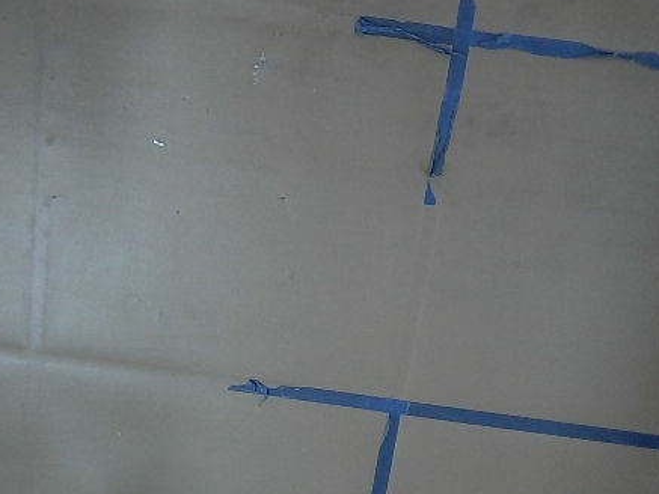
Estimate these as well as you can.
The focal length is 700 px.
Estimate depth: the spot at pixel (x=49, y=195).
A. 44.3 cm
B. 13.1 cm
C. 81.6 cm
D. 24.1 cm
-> A.
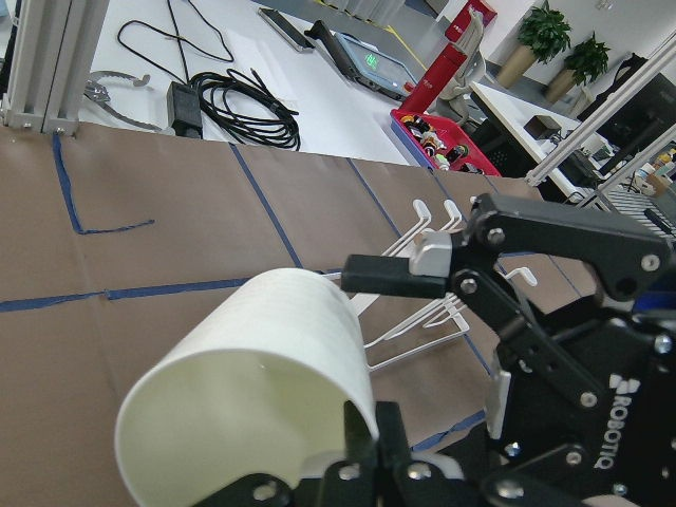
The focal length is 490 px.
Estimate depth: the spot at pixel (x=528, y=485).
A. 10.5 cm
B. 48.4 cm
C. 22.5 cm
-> A.
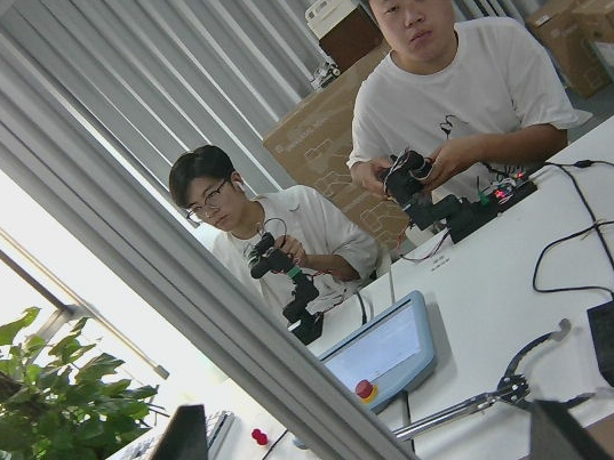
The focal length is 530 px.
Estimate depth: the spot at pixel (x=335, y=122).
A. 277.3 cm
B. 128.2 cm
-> A.
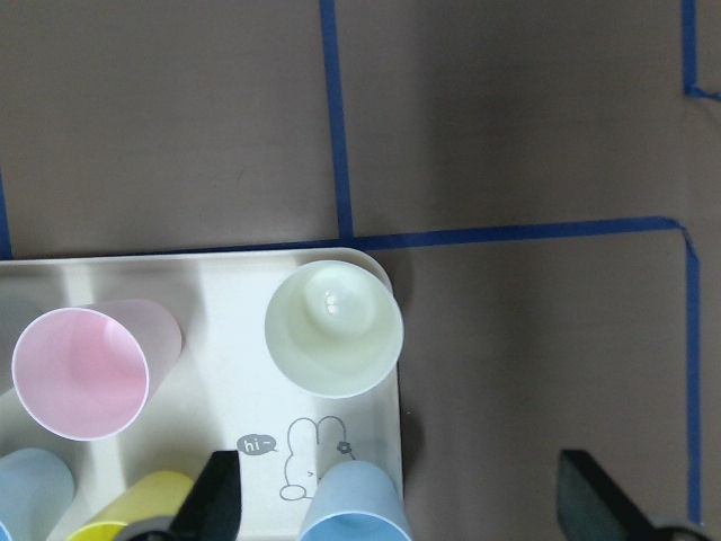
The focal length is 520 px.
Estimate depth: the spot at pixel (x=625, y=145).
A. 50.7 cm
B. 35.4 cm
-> B.
